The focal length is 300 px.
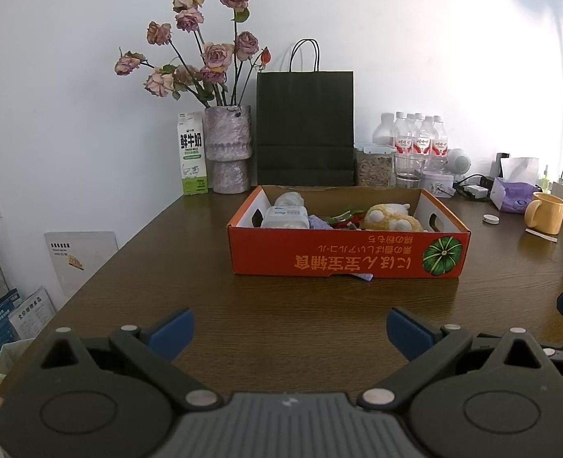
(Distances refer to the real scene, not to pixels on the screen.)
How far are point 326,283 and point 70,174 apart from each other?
1081mm

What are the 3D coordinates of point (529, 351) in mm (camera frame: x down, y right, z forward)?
(36, 74, 62)

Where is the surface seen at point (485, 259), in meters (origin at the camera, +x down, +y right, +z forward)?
(0.050, 0.347, 0.429)

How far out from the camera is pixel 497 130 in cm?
80.0

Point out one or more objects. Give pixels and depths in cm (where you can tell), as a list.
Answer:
- milk carton (191, 151): 80.9 cm
- purple cloth (319, 222)
- orange cardboard box (345, 256): 38.8 cm
- brown table (212, 295): 37.9 cm
- yellow plush toy (390, 218): 47.3 cm
- white container (285, 218): 41.8 cm

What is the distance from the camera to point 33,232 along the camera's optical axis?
3.474 feet

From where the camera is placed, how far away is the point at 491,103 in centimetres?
76.9

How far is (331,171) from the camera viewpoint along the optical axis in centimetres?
78.9

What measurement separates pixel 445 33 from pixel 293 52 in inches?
19.51

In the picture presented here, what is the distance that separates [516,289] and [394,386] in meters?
0.425

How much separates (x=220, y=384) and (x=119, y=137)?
943mm

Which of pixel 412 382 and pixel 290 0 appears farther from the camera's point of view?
pixel 290 0

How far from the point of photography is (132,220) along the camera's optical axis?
1.008 meters

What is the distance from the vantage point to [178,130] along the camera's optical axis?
78.3cm

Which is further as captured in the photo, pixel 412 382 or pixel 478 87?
pixel 478 87

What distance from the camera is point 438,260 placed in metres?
0.374

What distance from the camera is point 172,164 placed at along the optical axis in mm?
926
